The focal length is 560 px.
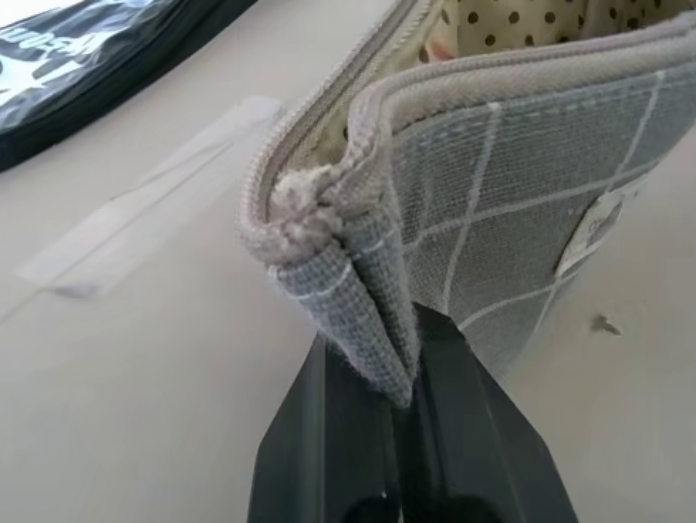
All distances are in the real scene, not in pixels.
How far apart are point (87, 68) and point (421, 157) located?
1.170 feet

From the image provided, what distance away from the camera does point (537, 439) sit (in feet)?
0.206

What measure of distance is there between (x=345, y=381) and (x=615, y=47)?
0.065 meters

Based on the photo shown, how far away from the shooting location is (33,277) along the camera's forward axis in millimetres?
246

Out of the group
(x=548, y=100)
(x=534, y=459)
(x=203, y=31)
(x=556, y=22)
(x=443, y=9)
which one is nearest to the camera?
(x=534, y=459)

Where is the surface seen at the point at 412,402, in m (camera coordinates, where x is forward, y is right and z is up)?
(0.067, 0.008, -0.017)

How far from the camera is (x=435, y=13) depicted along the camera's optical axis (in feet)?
0.353

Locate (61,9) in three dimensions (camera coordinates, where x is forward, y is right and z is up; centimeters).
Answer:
(50.5, -26.0, 23.0)

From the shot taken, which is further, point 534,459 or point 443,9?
point 443,9

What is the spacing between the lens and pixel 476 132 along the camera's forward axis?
0.079m

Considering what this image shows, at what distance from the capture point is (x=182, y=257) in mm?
237

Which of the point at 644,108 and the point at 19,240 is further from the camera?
the point at 19,240

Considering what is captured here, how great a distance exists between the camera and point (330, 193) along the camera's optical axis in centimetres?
6.1

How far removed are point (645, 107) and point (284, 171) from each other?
6.2cm

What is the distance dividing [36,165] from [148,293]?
0.556 feet

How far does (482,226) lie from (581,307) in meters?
0.093

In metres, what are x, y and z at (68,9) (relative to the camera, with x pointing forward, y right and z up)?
(0.495, -0.249, 0.225)

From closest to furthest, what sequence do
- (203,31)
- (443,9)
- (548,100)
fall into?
(548,100), (443,9), (203,31)

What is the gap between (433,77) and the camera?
0.076 m

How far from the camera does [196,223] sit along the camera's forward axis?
9.98 inches

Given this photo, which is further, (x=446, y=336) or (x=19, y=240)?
(x=19, y=240)

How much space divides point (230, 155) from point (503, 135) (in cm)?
23.1

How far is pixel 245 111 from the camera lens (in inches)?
12.92
